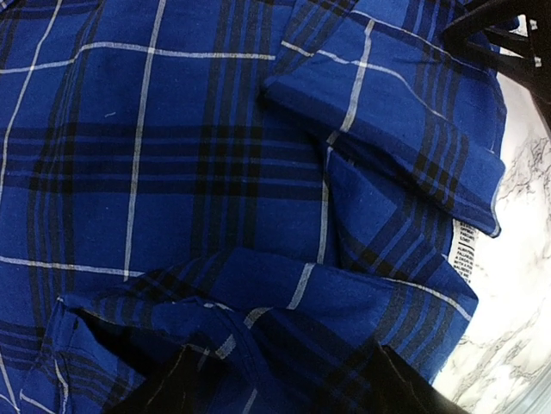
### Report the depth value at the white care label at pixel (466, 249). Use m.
~0.154 m.

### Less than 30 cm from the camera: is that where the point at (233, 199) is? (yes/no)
Yes.

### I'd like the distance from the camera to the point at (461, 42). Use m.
~0.141 m.

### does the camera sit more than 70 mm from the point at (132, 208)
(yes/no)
Yes.

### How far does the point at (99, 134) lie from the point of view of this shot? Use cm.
~13.6 cm.

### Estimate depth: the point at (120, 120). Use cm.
~14.0 cm.

